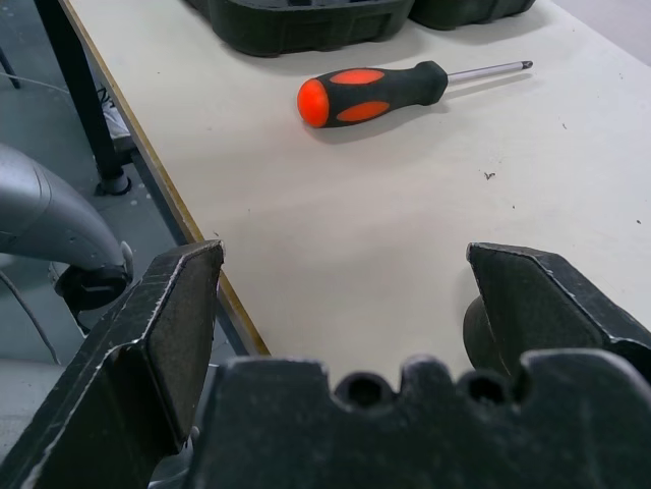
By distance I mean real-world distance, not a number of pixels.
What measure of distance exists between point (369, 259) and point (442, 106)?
12.5 cm

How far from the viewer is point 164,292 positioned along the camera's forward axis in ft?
0.221

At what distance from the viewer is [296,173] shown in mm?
185

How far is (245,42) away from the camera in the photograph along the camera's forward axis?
224 millimetres

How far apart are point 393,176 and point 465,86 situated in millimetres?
106

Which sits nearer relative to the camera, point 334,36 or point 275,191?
point 275,191

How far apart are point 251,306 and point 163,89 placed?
13.1 cm

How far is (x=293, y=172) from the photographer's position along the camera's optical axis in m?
0.185

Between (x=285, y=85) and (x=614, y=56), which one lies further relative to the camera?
(x=614, y=56)

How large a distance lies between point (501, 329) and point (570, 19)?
15.26 inches

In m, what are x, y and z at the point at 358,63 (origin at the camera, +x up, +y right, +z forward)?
(0.111, 0.022, 0.245)

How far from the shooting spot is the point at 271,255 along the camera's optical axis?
0.156 metres

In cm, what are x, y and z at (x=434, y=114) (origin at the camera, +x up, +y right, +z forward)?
(7.4, 6.5, 23.0)

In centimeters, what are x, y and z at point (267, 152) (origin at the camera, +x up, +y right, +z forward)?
(4.3, -2.6, 18.9)

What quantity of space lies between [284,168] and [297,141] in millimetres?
21

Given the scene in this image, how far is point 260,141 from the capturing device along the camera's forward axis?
193 mm

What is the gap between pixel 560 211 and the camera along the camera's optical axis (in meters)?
0.203

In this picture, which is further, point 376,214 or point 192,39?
point 192,39

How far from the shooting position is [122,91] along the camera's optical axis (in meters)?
0.197

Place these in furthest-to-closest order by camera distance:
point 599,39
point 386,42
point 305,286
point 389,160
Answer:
1. point 599,39
2. point 386,42
3. point 389,160
4. point 305,286

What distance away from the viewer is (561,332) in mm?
67

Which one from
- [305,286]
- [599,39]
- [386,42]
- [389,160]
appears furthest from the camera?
[599,39]
